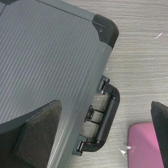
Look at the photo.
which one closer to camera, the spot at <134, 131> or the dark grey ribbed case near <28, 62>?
the dark grey ribbed case near <28, 62>
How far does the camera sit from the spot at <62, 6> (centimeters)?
27.0 cm
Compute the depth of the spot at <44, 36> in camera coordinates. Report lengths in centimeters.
26.3 cm
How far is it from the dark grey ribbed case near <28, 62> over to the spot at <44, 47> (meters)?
0.034 m
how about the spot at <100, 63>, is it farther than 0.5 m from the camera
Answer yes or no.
no
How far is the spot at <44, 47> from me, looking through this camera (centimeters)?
26.0 cm
